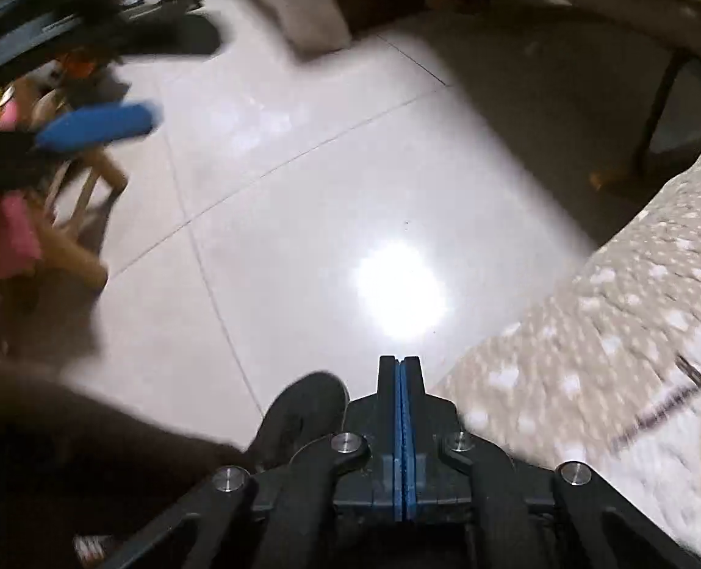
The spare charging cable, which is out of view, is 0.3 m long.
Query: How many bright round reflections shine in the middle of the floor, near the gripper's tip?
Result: Just one
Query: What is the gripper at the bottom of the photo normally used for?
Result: It is used for grasping and holding objects.
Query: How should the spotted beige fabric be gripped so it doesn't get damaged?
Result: Gently, by a loose fold, without yanking
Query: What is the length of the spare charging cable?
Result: 0.3 m
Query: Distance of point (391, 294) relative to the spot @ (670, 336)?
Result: 434 mm
